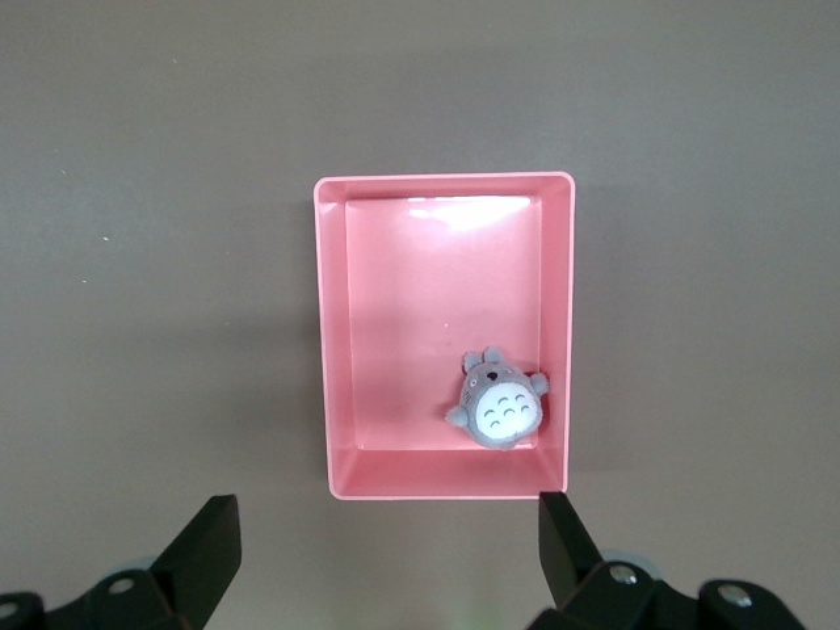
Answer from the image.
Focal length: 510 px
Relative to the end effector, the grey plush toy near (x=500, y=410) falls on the right.
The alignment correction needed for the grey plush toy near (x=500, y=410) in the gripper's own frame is 9 centimetres to the right and 8 centimetres down.
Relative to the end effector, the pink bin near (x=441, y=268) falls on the right.
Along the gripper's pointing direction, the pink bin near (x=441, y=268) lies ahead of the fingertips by 42 centimetres.
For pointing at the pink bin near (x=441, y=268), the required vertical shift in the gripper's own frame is up.
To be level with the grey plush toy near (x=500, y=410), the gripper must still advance 36 centimetres.
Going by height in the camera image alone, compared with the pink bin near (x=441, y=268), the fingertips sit lower.
